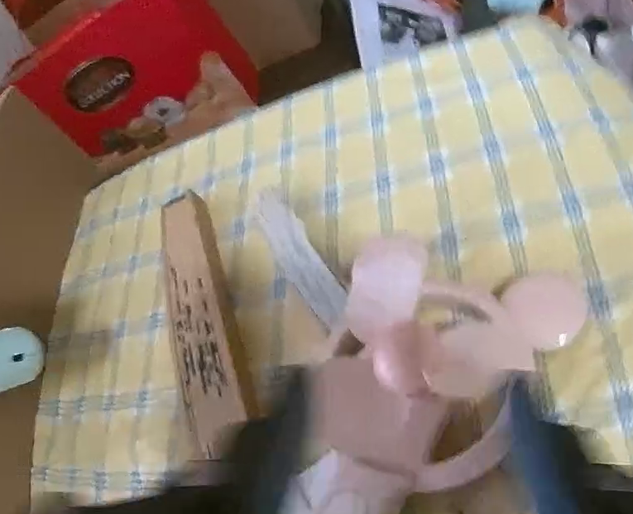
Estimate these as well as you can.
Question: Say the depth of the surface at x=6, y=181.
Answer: 0.332 metres.

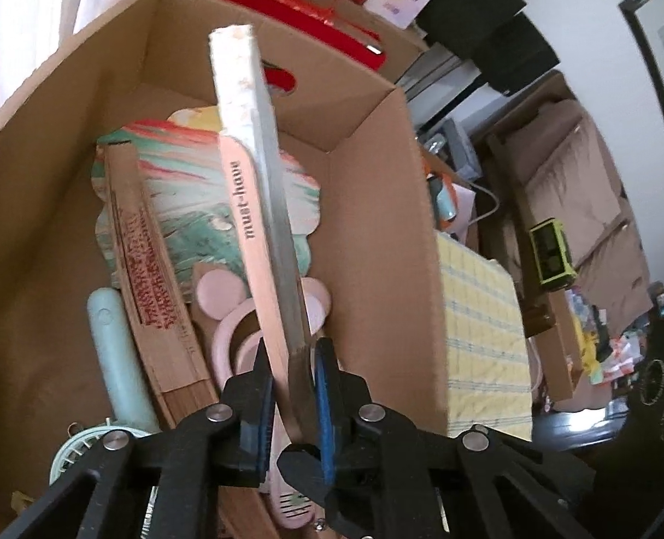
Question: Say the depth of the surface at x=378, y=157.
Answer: 0.265 metres.

